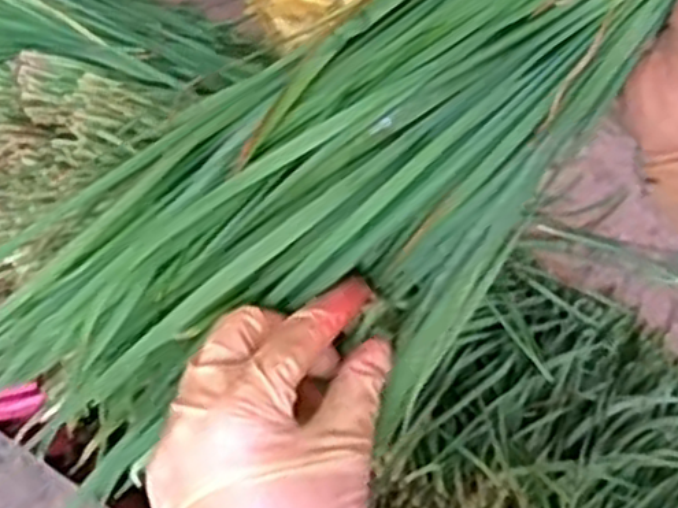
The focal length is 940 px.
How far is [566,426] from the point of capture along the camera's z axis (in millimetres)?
773

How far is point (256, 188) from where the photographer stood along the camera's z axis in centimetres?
35.7

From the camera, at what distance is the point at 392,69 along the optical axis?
1.081 feet

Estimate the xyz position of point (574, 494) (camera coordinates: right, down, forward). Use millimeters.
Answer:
(178, 179, 720)

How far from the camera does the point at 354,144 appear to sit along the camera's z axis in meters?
0.345

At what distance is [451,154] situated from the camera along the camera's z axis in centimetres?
35.7

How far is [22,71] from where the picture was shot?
0.829 meters

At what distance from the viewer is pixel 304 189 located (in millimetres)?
356

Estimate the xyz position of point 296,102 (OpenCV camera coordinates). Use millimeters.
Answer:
(-15, -57, 345)

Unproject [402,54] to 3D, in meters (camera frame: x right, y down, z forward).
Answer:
(0.023, -0.071, 0.328)

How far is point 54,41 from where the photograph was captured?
87.1 cm

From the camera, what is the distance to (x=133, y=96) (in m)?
0.851
